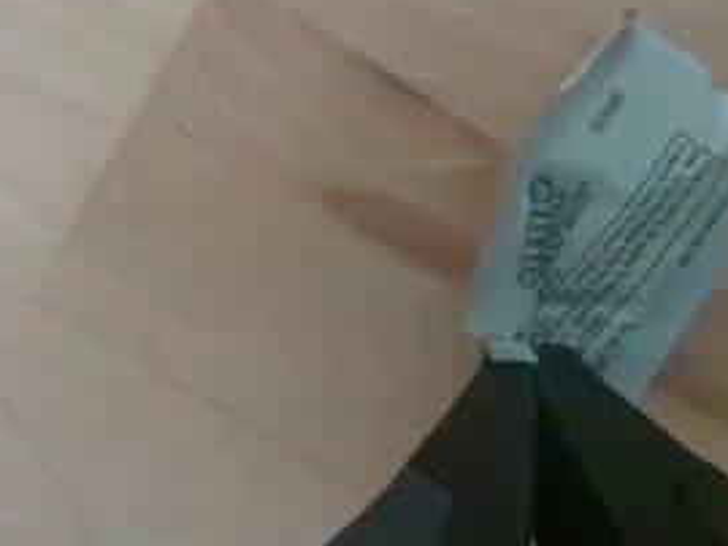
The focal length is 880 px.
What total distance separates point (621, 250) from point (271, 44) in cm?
4.8

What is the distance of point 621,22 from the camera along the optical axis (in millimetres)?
98

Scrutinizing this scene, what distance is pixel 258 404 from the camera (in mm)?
115

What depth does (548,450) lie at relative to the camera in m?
0.08

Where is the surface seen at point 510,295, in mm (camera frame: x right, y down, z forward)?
(18, 3, 105)

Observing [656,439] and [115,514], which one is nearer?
[656,439]

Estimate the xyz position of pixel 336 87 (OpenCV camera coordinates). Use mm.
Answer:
(-3, -22, 105)

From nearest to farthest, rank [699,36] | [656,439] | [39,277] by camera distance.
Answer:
[656,439]
[699,36]
[39,277]

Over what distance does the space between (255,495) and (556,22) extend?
0.07 meters

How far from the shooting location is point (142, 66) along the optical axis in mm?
108

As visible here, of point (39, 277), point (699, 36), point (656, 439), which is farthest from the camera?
point (39, 277)

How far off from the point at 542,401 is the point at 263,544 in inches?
2.10

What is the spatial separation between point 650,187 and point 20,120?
7.8 centimetres

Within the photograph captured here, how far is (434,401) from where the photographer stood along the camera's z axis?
11.1 cm

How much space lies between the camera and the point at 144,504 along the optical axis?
0.398 feet

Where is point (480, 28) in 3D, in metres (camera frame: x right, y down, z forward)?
(0.014, -0.029, 0.101)

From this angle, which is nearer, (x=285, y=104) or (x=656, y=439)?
(x=656, y=439)

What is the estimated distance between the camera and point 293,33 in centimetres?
10.4

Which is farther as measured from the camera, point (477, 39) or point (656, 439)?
point (477, 39)

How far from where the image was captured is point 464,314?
10.6cm

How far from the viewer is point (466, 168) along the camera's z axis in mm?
104
